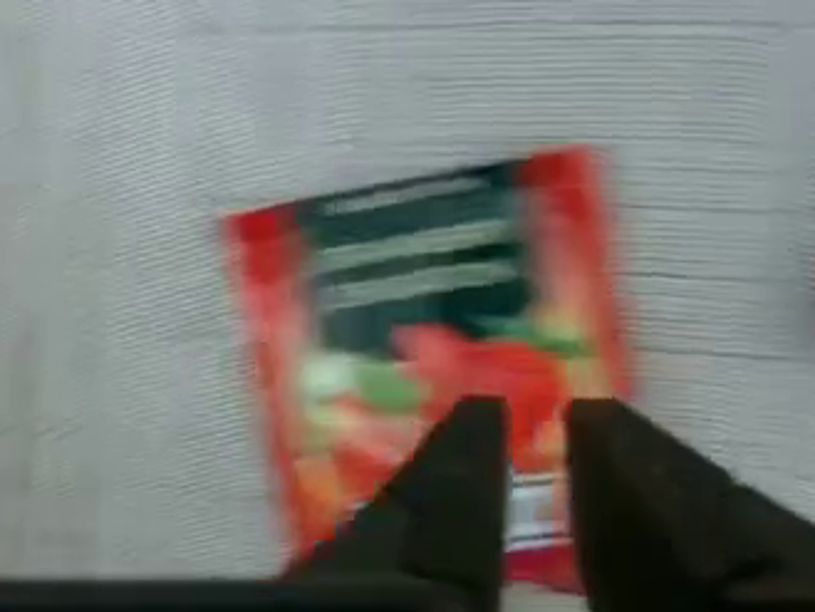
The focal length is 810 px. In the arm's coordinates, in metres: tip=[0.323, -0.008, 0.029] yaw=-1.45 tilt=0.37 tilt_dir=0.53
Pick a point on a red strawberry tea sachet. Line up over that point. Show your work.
Red strawberry tea sachet: pixel (429, 298)
Where the gripper would land: (544, 380)
Gap right in the picture ≈ -0.021 m
Gap up in the picture ≈ 0.014 m
Picture right, in the arm's axes = (cos(yaw), sin(yaw)) = (cos(-1.45), sin(-1.45)) = (0.121, -0.993)
Picture up, in the arm's axes = (-sin(yaw), cos(yaw)) = (0.993, 0.121)
Move = gap right × picture right + gap up × picture up = -0.021 × (0.121, -0.993) + 0.014 × (0.993, 0.121) = (0.011, 0.023) m
New position = tip + move = (0.323, -0.008) + (0.011, 0.023) = (0.334, 0.015) m
Length of the move = √(0.011² + 0.023²) = 0.025 m
Lined up before moving (within 0.02 m)? 0.025 ≥ 0.02, so no
